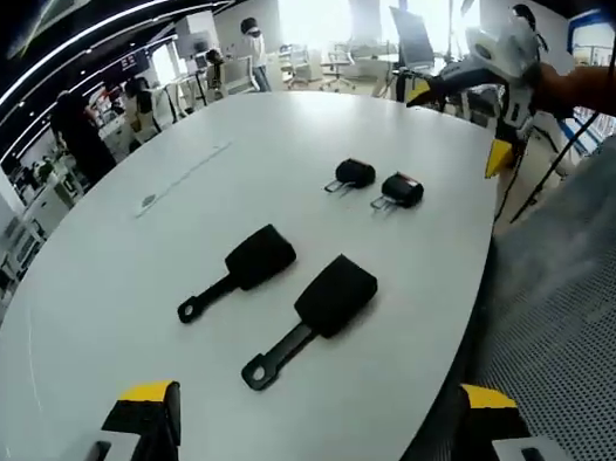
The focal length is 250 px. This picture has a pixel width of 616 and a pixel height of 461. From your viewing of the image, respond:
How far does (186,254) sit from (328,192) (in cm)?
22.9

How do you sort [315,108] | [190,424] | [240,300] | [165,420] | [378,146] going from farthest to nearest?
[315,108]
[378,146]
[240,300]
[190,424]
[165,420]

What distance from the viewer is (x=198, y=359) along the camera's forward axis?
0.721ft

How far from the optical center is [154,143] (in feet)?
2.36

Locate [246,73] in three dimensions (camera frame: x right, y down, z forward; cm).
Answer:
(-77.2, -203.3, 262.9)

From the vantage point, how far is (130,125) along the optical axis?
5.338 ft

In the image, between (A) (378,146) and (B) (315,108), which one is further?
(B) (315,108)

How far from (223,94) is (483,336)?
10.550 ft

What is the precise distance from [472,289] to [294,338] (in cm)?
21.1

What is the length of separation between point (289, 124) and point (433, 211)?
16.54 inches

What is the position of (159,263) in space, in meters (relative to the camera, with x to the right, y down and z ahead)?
(-0.221, 0.043, 0.320)

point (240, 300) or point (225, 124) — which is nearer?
point (240, 300)

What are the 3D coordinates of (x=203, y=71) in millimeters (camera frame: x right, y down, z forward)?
(-1368, -2160, 2588)

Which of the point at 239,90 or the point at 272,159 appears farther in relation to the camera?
the point at 239,90

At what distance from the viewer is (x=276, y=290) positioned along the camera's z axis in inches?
10.60

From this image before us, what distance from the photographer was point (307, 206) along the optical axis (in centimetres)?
35.9

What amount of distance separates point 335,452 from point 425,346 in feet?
0.44

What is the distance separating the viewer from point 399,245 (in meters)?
0.29

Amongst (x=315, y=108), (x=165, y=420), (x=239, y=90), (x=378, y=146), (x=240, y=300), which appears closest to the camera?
(x=165, y=420)

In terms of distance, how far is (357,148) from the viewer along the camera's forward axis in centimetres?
46.7

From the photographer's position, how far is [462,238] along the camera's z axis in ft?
0.95

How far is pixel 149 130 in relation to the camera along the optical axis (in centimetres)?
165.2

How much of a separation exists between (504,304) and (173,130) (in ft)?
3.32
